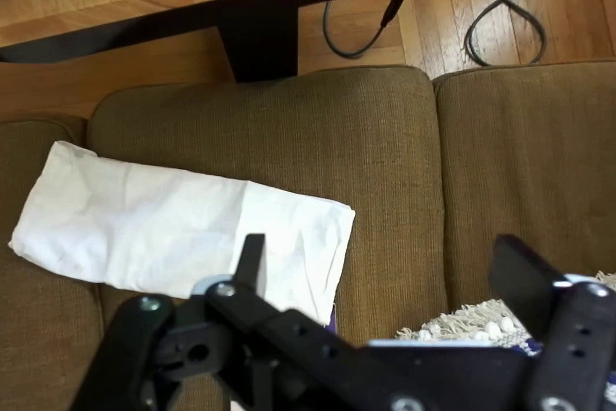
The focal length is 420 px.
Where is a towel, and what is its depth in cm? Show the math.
Position in the image: (175, 222)
Edge pixels: (25, 201), (342, 268)
Size in the image = √((342 − 25)² + (268 − 201)²) = 324 px
Actual size ≈ 45.8 cm
Distance from the camera = focal length × actual size ÷ size in the image = 420 × 45.8 ÷ 324 = 59.4 cm
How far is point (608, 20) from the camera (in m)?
1.150
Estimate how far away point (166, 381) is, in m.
0.109
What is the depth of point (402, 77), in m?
0.645
